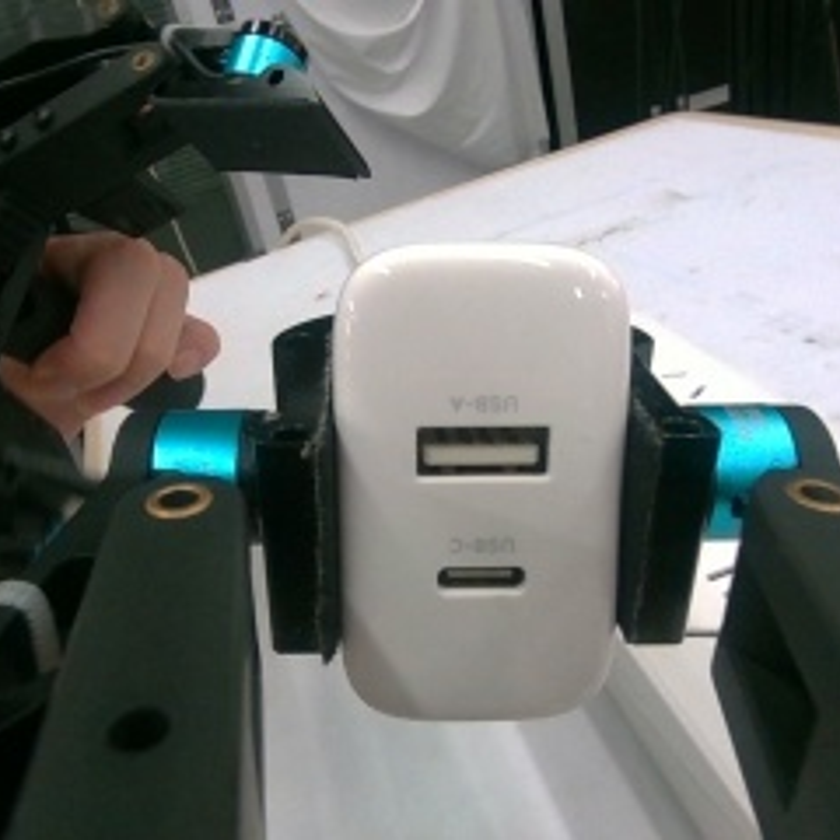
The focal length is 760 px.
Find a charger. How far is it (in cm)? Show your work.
Location: (481, 327)
Opposite edges: (481, 246), (481, 719)
Span in the image = 719 - 246 = 473 px
Physical span ≈ 5.9 cm
Distance from the camera = focal length · physical span / span in the image = 760 · 5.9 / 473 = 9.5 cm
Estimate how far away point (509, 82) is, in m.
1.716
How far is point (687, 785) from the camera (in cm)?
15.6
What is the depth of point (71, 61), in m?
0.164
